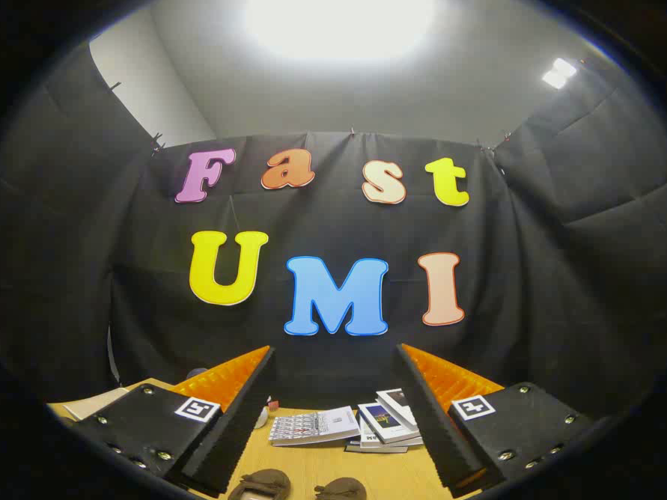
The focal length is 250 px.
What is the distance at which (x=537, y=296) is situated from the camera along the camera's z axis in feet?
2.222

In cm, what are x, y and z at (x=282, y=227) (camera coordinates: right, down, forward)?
(-18.9, -9.7, 89.6)

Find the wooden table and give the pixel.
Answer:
(330,463)

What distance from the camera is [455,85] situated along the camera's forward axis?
148.9 cm

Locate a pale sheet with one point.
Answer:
(93, 401)

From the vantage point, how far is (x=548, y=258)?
659mm

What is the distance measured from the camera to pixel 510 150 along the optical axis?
2.781ft

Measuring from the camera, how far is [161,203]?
93.6 centimetres

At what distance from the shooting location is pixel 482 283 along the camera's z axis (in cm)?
81.7

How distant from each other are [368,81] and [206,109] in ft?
5.313

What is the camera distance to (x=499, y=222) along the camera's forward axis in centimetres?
86.3

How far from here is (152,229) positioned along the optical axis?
0.895m

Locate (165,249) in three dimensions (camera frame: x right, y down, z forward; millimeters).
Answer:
(-716, -4, 870)

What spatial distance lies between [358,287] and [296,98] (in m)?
2.080

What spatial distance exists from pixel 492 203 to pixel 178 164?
1523mm

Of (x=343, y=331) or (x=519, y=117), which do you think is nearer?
(x=343, y=331)

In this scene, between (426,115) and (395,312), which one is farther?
(426,115)

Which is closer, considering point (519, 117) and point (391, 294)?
point (391, 294)

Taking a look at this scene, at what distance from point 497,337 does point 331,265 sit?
722 millimetres
